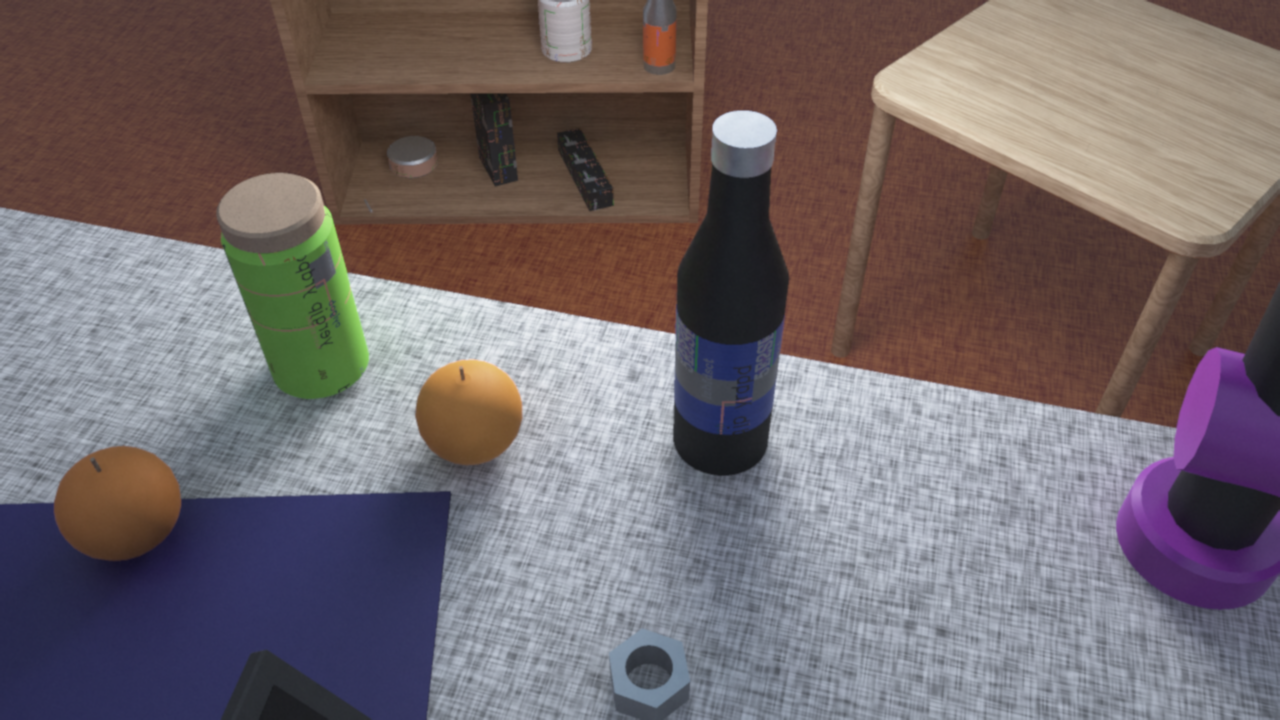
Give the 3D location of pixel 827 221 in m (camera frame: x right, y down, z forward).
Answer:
(0.318, -0.235, 1.818)

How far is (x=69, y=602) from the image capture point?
1.948 feet

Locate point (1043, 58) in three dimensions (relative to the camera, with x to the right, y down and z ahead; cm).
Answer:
(49.3, -36.9, 131.1)

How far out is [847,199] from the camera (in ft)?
6.096

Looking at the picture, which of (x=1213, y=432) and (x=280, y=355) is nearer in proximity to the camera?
(x=1213, y=432)

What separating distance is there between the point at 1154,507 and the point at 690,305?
28.3cm

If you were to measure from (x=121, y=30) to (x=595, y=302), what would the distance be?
132.0cm

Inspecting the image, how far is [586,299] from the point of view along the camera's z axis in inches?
66.53

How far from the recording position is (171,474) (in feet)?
1.994

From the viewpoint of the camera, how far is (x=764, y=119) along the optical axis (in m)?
0.512

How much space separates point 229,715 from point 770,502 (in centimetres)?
36.0

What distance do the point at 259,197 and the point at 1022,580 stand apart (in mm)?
486

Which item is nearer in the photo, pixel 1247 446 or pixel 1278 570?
pixel 1247 446

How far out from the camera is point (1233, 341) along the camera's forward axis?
1619mm

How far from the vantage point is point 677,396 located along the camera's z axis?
24.85 inches

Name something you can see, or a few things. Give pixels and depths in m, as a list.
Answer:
- jar (294, 284): 0.622 m
- nut (654, 654): 0.561 m

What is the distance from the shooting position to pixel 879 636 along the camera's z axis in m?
0.580

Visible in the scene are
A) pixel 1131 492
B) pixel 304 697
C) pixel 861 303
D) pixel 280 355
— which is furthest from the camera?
pixel 861 303
